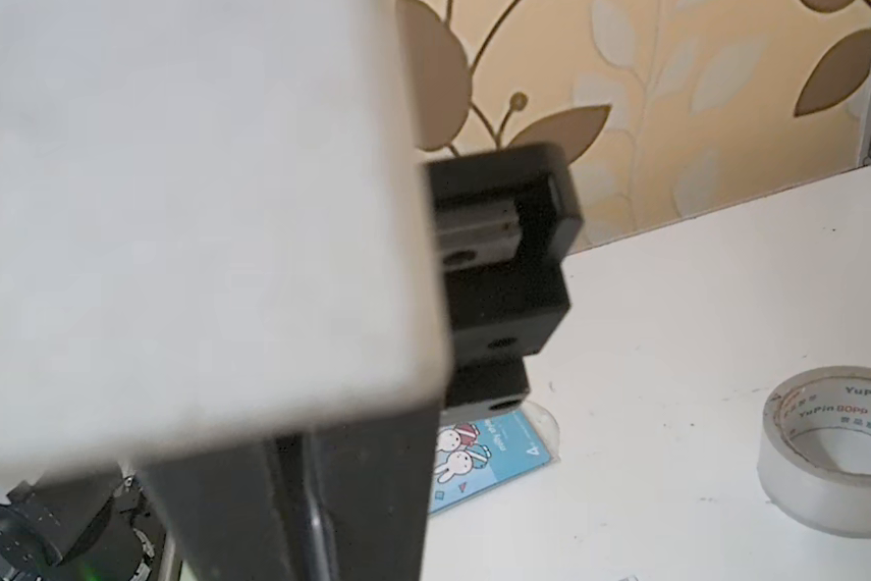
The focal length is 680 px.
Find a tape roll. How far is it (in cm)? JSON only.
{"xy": [854, 428], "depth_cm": 44.4}
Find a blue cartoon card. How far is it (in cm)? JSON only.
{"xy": [500, 458], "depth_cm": 52.8}
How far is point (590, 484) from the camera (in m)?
0.491
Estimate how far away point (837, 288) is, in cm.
55.9
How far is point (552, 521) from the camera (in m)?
0.479
